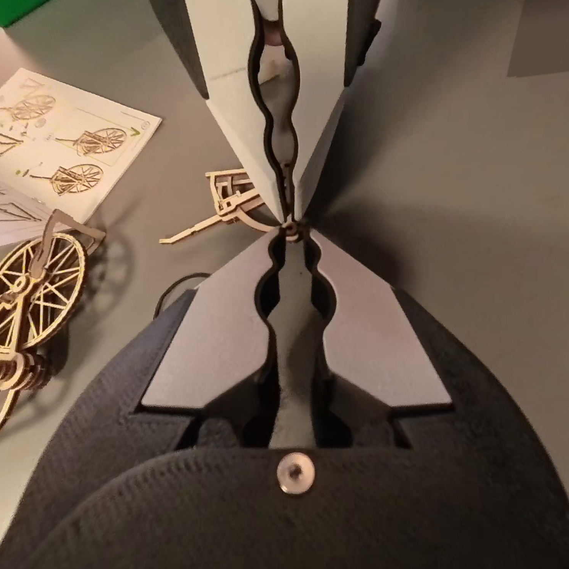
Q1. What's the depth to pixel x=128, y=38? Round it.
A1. 24 cm.

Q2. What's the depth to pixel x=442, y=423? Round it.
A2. 6 cm.

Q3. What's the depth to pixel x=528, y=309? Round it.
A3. 13 cm.

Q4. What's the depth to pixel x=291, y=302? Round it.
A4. 15 cm.

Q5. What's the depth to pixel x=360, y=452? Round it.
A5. 5 cm.

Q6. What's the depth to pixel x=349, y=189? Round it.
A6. 16 cm.

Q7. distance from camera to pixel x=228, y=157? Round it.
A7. 19 cm.

